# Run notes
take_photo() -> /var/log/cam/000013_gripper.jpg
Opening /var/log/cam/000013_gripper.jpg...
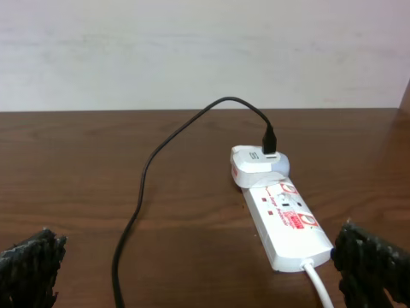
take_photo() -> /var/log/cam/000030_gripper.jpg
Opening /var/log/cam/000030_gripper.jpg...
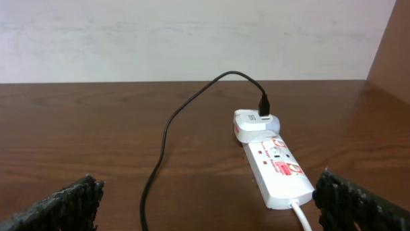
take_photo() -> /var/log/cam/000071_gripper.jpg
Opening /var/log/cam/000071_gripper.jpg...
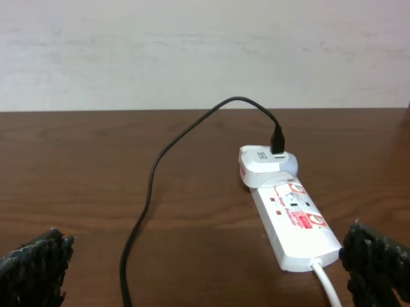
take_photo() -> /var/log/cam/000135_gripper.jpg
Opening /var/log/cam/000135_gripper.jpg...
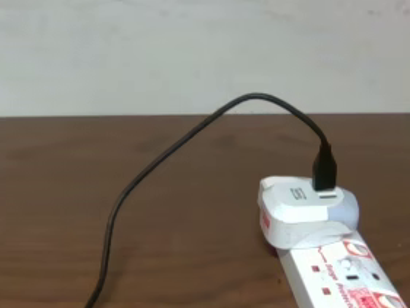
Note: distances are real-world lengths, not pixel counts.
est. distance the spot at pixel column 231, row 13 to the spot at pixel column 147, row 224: 296mm
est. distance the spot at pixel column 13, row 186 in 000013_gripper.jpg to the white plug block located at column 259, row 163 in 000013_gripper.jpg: 333mm
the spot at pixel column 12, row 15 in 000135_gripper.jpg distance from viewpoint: 548mm
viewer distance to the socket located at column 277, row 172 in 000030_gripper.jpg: 290mm
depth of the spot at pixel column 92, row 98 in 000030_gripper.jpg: 515mm
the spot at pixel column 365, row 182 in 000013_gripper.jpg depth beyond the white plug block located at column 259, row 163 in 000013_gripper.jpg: 73mm
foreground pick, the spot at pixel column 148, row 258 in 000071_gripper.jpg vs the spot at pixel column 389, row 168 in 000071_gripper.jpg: The spot at pixel column 148, row 258 in 000071_gripper.jpg
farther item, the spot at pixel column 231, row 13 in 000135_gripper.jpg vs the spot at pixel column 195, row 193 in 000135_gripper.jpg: The spot at pixel column 231, row 13 in 000135_gripper.jpg
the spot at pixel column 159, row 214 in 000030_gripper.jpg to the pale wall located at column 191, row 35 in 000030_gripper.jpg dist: 440mm
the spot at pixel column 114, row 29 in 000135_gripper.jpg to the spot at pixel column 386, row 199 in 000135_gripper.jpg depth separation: 110mm
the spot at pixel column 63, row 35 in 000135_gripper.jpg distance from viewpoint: 567mm
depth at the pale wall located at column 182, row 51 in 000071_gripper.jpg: 558mm
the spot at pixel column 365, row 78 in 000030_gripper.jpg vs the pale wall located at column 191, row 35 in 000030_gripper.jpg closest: The pale wall located at column 191, row 35 in 000030_gripper.jpg
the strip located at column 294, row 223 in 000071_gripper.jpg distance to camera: 292mm
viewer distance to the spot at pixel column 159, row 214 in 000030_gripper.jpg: 263mm
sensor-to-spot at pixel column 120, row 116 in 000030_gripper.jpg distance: 451mm
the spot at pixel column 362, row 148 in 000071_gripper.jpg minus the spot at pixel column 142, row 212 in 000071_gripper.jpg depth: 159mm
